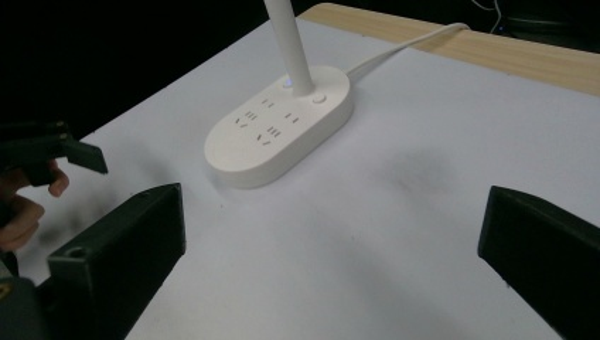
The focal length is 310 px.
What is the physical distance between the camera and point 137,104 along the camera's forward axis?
0.55 m

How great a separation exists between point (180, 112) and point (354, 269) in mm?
343

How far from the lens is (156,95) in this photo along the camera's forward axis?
50.2cm

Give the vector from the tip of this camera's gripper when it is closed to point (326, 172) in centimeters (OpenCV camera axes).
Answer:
(1.7, -0.4, 18.9)

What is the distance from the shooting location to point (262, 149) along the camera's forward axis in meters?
0.30

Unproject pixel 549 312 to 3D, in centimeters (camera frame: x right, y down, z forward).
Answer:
(5.7, 3.3, 7.0)

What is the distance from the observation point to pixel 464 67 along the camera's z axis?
346 mm

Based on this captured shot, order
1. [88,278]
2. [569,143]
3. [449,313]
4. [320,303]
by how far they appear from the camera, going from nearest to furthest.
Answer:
[88,278] < [449,313] < [320,303] < [569,143]

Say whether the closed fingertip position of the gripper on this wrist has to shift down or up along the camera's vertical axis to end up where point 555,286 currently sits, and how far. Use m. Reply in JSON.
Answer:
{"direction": "down", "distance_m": 0.020}

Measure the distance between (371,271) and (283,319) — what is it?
7.3 centimetres

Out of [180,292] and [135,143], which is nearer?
[180,292]

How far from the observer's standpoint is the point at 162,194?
0.08m

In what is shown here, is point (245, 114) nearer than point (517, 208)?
No

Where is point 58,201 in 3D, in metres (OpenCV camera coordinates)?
(-0.306, 0.041, 0.388)

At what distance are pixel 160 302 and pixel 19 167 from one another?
7.22 inches

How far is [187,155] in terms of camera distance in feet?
1.24

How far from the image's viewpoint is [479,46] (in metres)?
0.39

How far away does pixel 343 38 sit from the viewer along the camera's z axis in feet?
1.51

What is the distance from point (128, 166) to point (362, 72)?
0.33 m

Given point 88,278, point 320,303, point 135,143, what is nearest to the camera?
point 88,278

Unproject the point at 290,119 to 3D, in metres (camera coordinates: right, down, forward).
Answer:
(-0.009, -0.052, 0.320)

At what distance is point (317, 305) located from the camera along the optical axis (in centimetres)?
22.3

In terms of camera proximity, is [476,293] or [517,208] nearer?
[517,208]

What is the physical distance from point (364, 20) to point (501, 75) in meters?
0.28

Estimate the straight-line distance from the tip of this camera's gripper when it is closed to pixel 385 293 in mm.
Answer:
141

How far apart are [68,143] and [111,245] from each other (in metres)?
0.28

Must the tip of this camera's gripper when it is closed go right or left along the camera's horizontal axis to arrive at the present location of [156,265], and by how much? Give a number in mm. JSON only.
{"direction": "left", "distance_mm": 45}
